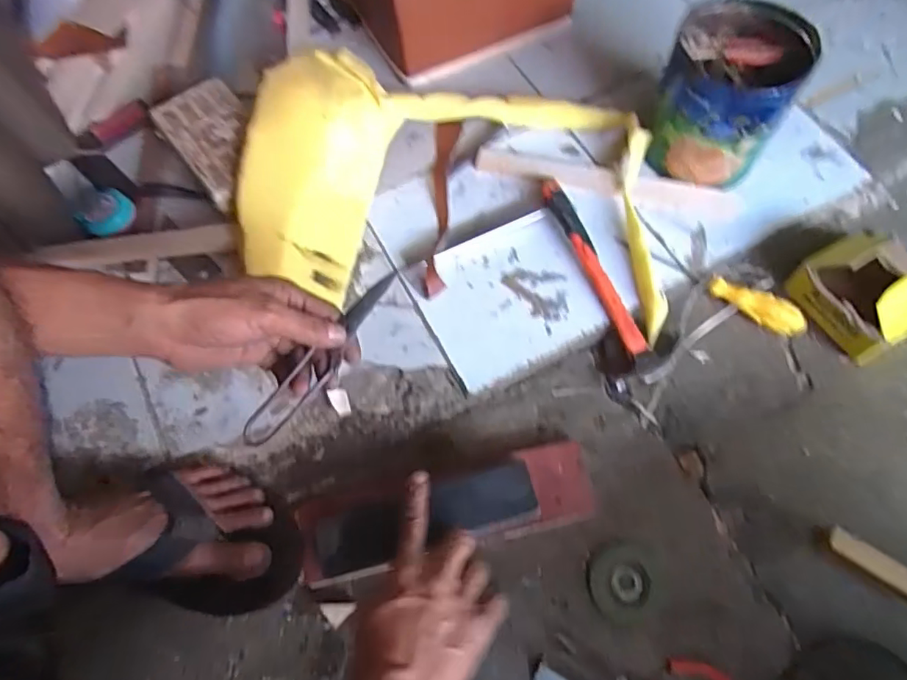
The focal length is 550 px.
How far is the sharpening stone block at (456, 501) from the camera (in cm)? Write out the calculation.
Edges: (302, 552), (590, 480)
True span ≈ 28.3 cm
Span in pixels = √((590 - 302)² + (552 - 480)²) = 297 px
Depth = focal length × true span / span in pixels = 550 × 28.3 / 297 = 52.4 cm
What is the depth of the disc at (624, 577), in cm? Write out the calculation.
Edges: (624, 540), (624, 625)
True span ≈ 8.0 cm
Span in pixels = 625 - 540 = 85 px
Depth = focal length × true span / span in pixels = 550 × 8.0 / 85 = 51.8 cm
